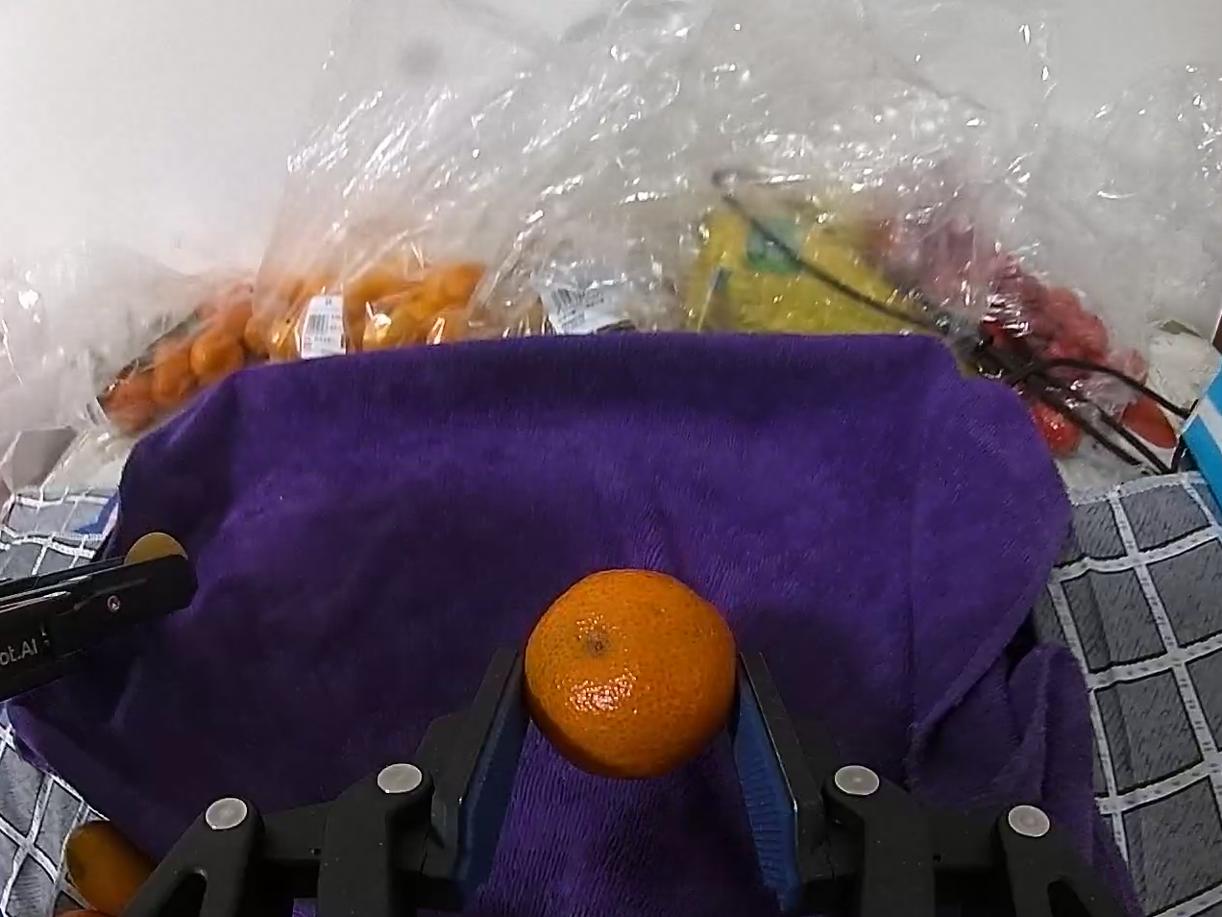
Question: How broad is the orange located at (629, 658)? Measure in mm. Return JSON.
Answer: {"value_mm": 38}

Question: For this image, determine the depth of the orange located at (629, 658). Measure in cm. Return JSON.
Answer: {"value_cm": 9.9}

